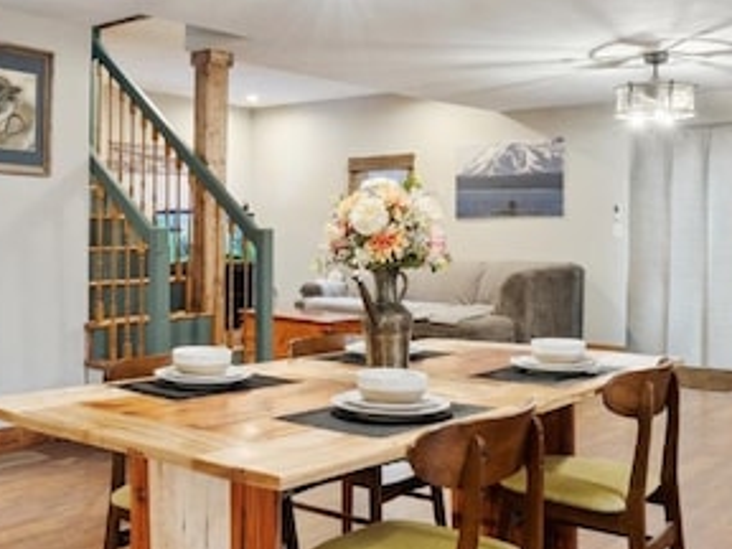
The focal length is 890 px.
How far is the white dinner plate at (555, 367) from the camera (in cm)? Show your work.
Opposite edges: (512, 366), (602, 368)
Real span ≈ 27.2 cm
Span in the image = √((602 − 512)² + (368 − 366)²) = 90 px
Depth = focal length × real span / span in the image = 890 × 27.2 / 90 = 269.0 cm
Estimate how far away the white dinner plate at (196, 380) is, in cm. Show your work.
Opposite edges: (151, 377), (252, 378)
Real span ≈ 27.4 cm
Span in the image = √((252 − 151)² + (378 − 377)²) = 101 px
Depth = focal length × real span / span in the image = 890 × 27.4 / 101 = 241.4 cm
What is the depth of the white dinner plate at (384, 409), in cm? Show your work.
Opposite edges: (331, 405), (451, 411)
Real span ≈ 27.8 cm
Span in the image = √((451 − 331)² + (411 − 405)²) = 120 px
Depth = focal length × real span / span in the image = 890 × 27.8 / 120 = 206.2 cm
